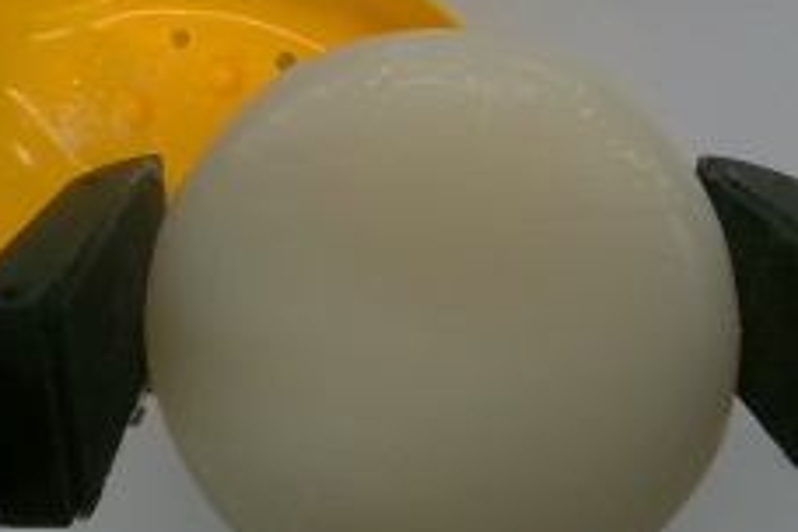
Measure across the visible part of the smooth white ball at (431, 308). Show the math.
Physical size ≈ 6.6 cm
Endpoints: (148, 308), (733, 308)
Apparent size = 733 - 148 = 585 px
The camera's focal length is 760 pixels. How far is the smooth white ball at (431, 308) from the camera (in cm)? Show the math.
Depth = focal length · physical size / apparent size = 760 · 6.6 / 585 = 8.6 cm
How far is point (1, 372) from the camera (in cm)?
6.8
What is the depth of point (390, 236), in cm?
8.2
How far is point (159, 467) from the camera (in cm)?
18.1
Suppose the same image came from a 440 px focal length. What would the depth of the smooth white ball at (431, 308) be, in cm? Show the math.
Depth = focal length · physical size / apparent size = 440 · 6.6 / 585 = 5.0 cm
